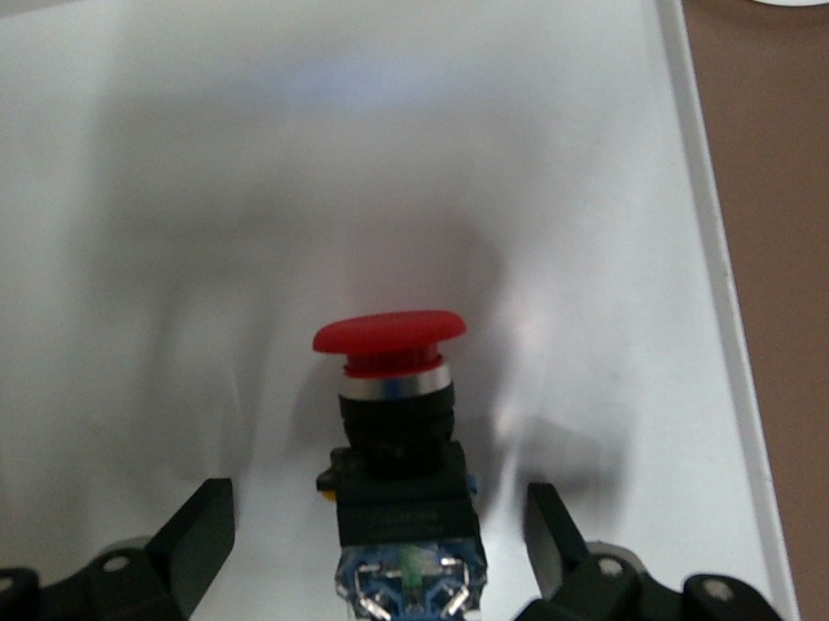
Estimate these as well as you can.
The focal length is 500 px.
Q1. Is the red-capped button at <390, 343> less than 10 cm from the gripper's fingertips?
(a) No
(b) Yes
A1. (b)

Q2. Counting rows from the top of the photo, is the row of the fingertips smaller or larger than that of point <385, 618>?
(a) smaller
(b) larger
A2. (a)

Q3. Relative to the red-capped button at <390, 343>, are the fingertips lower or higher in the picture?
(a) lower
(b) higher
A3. (a)

